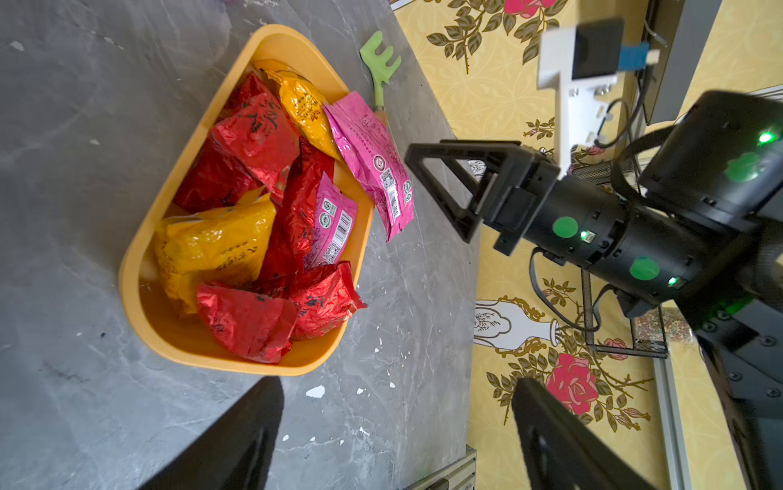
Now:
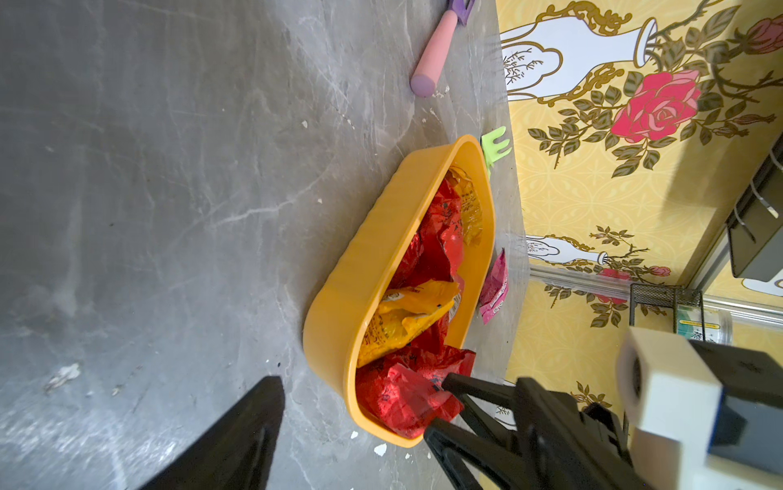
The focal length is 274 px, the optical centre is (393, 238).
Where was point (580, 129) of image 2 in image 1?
[475, 19]
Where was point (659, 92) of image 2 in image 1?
out of view
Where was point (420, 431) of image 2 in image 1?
[269, 352]
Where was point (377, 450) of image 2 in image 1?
[311, 394]
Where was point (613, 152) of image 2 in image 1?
[515, 35]
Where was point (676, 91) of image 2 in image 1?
out of view
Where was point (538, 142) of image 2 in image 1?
[442, 48]
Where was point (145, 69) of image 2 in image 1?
out of view
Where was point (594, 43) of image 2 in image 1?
out of view
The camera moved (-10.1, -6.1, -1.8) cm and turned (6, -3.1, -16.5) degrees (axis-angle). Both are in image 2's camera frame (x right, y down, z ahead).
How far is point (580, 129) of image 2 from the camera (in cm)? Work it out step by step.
Match in image 1: (475, 19)
Lens distortion: small, but non-square pixels can throw off triangulation
Depth ≈ 55.7 cm
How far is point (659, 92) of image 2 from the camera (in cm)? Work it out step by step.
Match in image 1: out of view, so can't triangulate
Depth ≈ 45.7 cm
